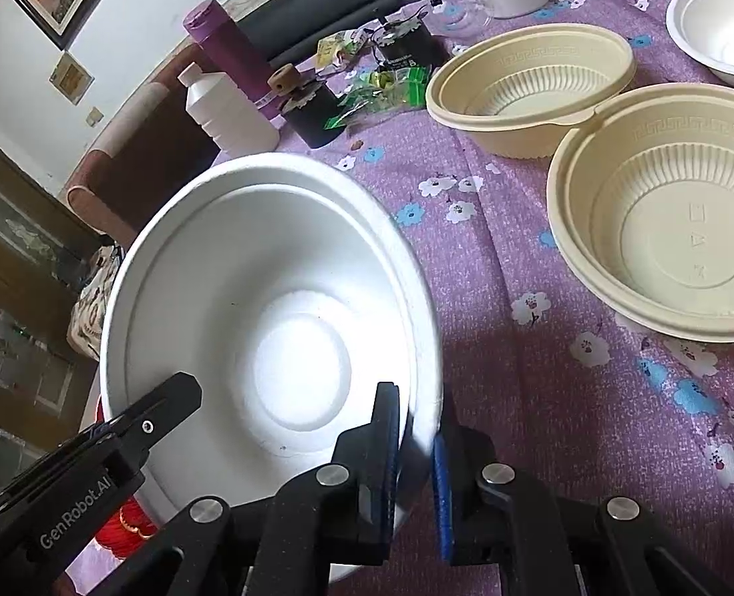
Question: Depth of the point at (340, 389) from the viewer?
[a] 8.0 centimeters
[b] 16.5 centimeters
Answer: [b]

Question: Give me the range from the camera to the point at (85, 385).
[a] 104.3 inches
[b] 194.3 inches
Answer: [a]

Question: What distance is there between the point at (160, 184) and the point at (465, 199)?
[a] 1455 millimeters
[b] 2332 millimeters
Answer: [a]

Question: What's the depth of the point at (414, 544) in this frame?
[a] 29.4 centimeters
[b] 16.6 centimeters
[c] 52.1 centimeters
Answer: [b]

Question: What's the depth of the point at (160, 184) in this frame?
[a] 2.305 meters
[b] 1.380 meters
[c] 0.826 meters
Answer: [b]

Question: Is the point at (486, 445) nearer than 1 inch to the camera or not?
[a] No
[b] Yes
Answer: [a]

